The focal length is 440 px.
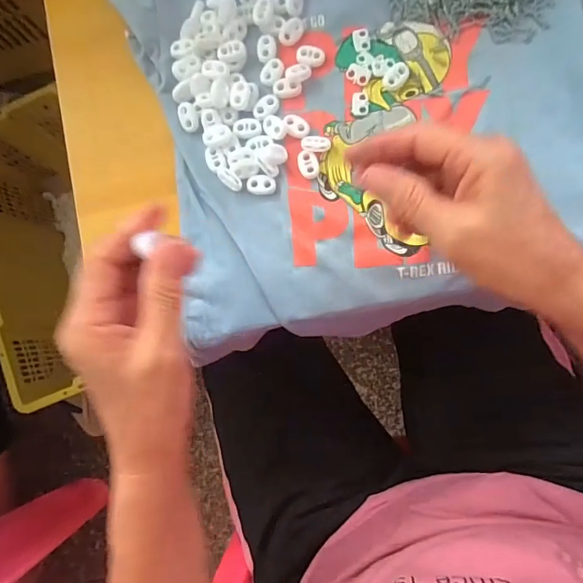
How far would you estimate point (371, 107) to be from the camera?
0.340 metres

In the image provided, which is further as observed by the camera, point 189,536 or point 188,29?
point 188,29

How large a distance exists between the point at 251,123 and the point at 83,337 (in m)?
0.210

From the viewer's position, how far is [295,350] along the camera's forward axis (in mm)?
517

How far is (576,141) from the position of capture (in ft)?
1.048

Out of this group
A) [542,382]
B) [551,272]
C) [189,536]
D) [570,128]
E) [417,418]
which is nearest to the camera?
[551,272]

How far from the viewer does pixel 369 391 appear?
0.843 metres

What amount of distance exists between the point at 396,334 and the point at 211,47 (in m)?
0.354

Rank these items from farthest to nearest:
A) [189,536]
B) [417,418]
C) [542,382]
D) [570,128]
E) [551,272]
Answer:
[417,418] → [542,382] → [570,128] → [189,536] → [551,272]

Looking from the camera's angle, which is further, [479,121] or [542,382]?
[542,382]

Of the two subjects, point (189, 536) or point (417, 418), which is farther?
point (417, 418)

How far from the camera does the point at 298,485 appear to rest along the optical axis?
483 millimetres

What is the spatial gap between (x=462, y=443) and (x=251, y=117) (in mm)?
391

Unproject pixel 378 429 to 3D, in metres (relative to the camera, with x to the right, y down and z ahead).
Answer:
(0.100, 0.160, 0.506)

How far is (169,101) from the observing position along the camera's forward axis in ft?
1.151

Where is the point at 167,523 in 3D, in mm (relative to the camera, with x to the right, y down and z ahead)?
(-74, 139, 262)

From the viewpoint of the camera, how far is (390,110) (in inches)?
13.34

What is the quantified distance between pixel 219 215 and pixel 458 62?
0.218 m

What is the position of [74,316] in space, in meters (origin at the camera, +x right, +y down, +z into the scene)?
(-0.114, 0.013, 0.230)

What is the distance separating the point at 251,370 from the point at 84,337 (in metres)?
0.290

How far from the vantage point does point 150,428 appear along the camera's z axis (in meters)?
0.238

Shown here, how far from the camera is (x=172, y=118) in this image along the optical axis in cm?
35.0

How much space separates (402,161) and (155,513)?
9.84 inches
